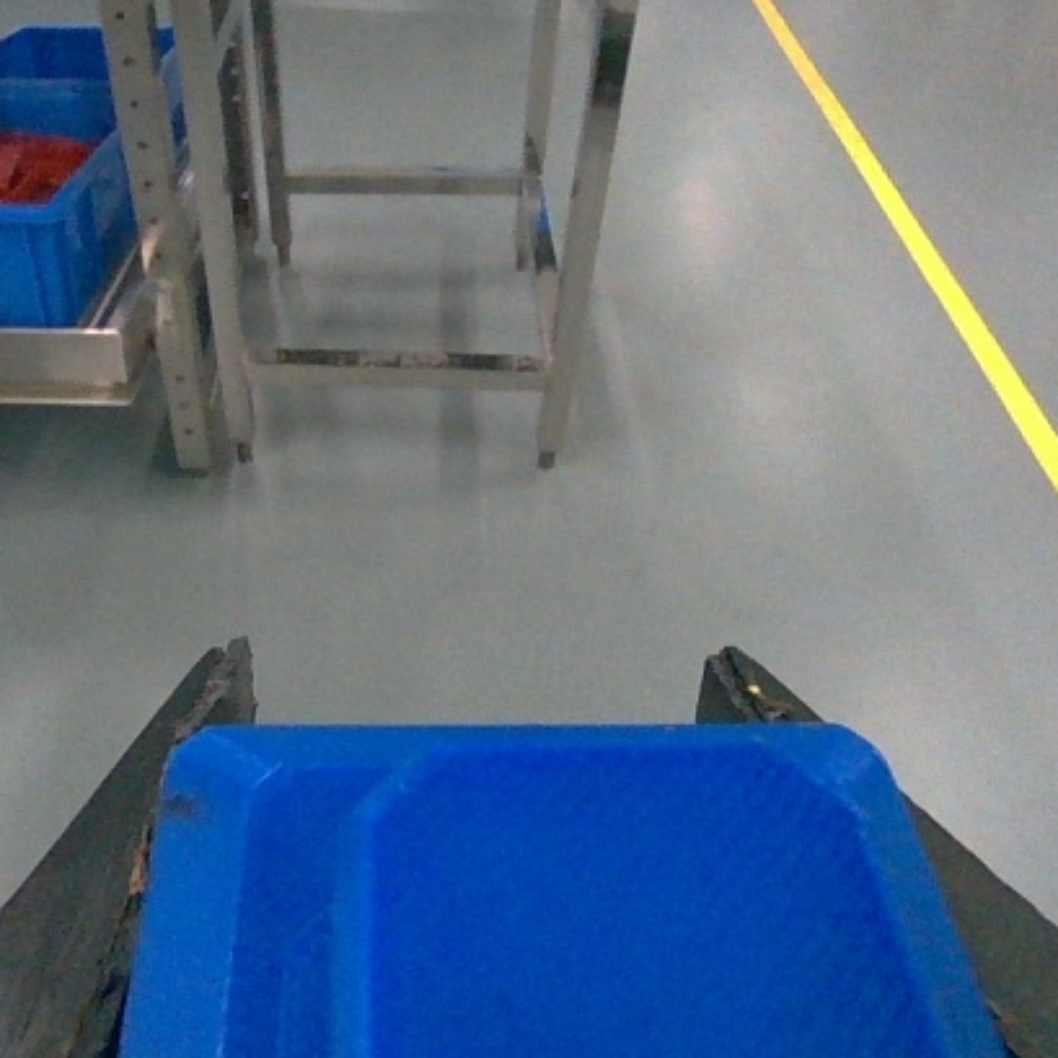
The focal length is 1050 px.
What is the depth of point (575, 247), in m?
1.335
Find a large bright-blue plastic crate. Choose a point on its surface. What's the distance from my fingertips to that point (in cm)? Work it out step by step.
Where the fingertips would meet: at (478, 700), depth ≈ 10.0 cm
Large bright-blue plastic crate: at (663, 891), depth ≈ 6.4 cm
Forward = object depth - fingertip depth = 6.4 - 10.0 = -3.6 cm
Right of the fingertips ≈ 0.8 cm
Down from the fingertips ≈ 0.4 cm
Distance = √(forward² + right² + down²) = √((-3.6)² + 0.8² + 0.4²) = 3.7 cm
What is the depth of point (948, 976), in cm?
6.2
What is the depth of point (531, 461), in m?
1.619
